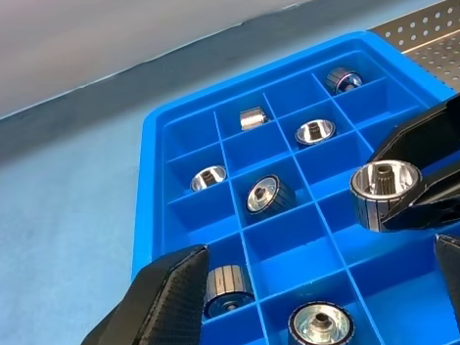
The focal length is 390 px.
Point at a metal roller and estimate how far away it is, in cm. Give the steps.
Position in the image: (320, 324)
Edges: (289, 340), (351, 340)
Size in the image = 351 − 289 = 62 px
Physical size ≈ 3.2 cm
Distance = focal length × physical size ÷ size in the image = 390 × 3.2 ÷ 62 = 20.1 cm
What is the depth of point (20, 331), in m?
0.314
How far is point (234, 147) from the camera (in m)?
0.330
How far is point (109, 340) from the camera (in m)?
0.064
